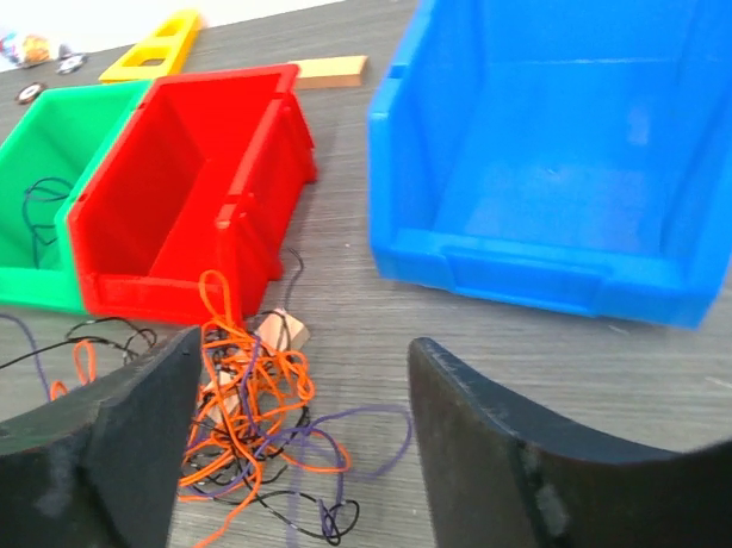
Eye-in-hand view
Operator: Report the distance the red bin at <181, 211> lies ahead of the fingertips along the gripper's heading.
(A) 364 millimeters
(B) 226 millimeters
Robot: B
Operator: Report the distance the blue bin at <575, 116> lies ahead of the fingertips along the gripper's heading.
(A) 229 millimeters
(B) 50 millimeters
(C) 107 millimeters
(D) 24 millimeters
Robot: A
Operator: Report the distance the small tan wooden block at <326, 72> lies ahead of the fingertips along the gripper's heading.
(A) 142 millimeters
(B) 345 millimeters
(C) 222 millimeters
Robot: B
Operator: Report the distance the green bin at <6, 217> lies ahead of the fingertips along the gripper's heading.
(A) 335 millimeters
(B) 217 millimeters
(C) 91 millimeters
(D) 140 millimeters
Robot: B
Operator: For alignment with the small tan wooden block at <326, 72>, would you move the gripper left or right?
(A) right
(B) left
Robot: A
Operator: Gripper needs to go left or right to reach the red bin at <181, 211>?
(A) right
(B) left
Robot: B
